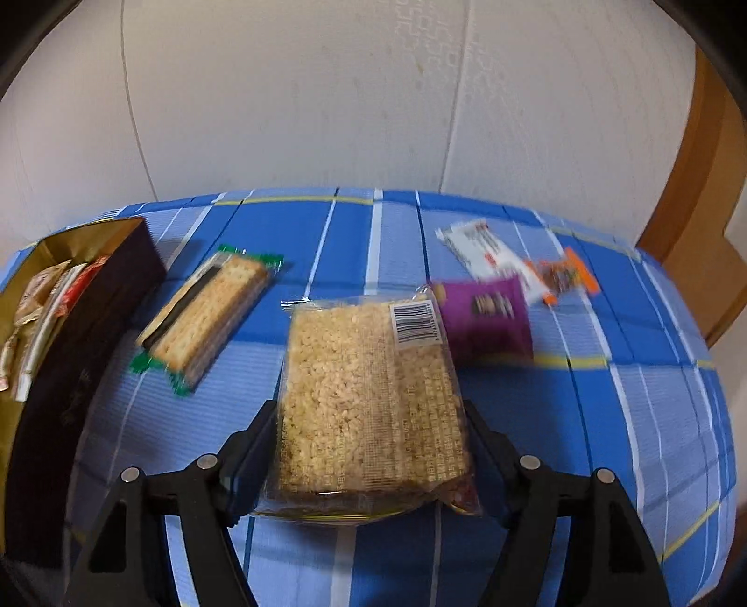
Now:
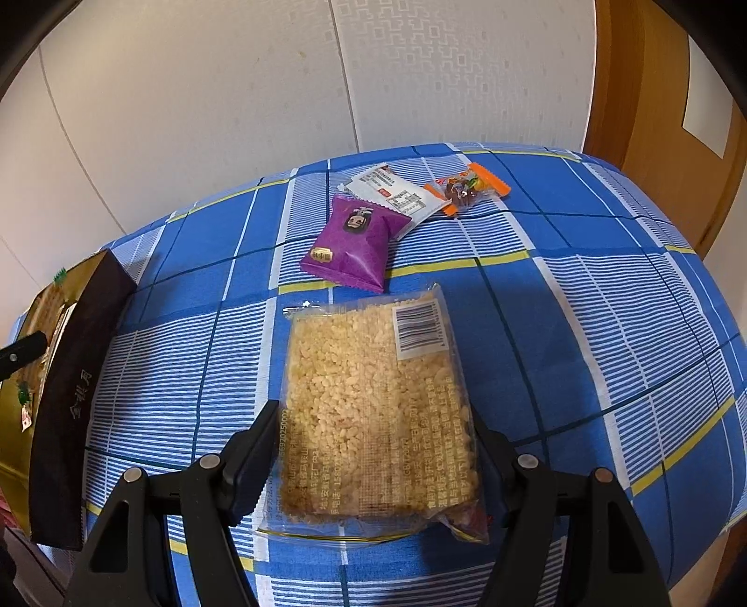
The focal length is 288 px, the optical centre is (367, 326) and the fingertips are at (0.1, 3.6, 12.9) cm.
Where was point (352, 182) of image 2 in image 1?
[453, 233]
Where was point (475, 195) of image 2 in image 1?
[571, 289]
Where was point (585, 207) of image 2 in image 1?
[644, 315]
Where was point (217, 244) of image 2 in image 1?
[282, 256]
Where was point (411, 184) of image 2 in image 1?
[516, 259]
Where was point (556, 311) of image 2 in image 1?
[622, 424]
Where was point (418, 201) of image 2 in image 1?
[524, 281]
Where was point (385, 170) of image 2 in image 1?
[489, 231]
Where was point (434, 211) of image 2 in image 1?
[538, 298]
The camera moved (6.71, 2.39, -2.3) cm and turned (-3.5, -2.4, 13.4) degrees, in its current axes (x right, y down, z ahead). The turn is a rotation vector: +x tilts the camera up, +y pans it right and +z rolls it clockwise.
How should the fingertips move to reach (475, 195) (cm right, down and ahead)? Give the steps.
Same point in image 1: (571, 289)
Lens distortion: too large to triangulate
Estimated depth ~ 19.0 cm
Right of the camera ~ 8.1 cm
Down from the camera ~ -9.9 cm
From the fingertips = (right, down, depth) - fingertips = (8.1, -9.9, 19.0) - (0.1, 3.6, 12.9) = (8.0, -13.5, 6.1) cm
Between the fingers? no
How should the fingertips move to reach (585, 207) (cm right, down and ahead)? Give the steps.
Same point in image 1: (644, 315)
Lens distortion: too large to triangulate
Estimated depth ~ 18.8 cm
Right of the camera ~ 19.7 cm
Down from the camera ~ -10.8 cm
From the fingertips = (right, down, depth) - fingertips = (19.7, -10.8, 18.8) - (0.1, 3.6, 12.9) = (19.6, -14.4, 5.9) cm
Between the fingers? no
